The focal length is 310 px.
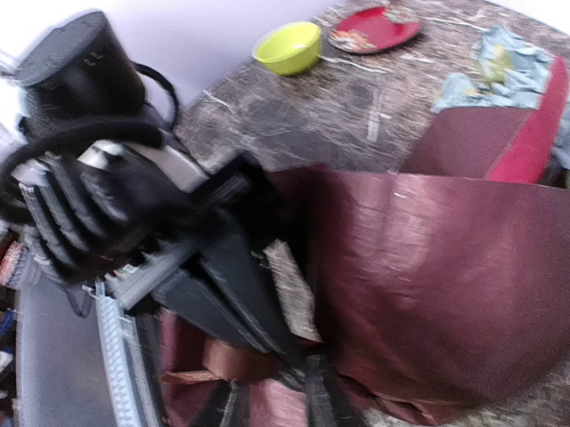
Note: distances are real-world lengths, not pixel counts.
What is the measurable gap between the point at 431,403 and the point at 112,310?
41.3 cm

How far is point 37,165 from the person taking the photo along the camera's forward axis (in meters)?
0.05

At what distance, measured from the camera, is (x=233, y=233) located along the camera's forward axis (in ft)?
0.41

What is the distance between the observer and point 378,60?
393 mm

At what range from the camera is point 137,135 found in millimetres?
79

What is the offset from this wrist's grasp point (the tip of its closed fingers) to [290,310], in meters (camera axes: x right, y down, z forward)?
(0.012, 0.038, 0.182)

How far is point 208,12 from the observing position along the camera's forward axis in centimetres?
50.2

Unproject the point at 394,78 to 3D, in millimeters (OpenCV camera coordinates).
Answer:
(158, -181, 361)

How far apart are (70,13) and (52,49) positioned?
500 millimetres

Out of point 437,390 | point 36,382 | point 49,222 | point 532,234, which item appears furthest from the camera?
point 36,382

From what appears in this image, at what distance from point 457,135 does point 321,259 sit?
0.449ft

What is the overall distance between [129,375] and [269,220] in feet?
1.01

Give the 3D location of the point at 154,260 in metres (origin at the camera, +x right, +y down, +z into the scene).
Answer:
(-0.054, 0.020, 0.126)

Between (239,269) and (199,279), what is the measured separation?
0.02 m

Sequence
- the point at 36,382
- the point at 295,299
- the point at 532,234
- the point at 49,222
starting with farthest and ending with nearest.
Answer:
1. the point at 36,382
2. the point at 295,299
3. the point at 532,234
4. the point at 49,222

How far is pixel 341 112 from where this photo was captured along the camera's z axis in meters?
0.37

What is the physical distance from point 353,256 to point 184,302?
7.8 centimetres

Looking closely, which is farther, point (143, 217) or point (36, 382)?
point (36, 382)

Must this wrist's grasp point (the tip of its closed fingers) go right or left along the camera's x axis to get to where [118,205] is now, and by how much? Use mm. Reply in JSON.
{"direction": "left", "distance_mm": 32}

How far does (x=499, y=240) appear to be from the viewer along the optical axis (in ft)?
0.34

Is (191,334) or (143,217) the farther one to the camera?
(191,334)

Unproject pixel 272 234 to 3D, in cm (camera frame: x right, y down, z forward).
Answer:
(-0.2, 1.1, 17.1)

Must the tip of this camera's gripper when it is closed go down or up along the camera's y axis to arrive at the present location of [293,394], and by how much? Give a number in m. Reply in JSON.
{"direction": "down", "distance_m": 0.054}

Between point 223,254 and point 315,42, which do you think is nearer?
point 223,254

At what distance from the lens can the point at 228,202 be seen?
14.1cm

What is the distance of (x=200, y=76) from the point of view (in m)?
0.59

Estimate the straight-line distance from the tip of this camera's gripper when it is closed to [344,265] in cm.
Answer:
6.2
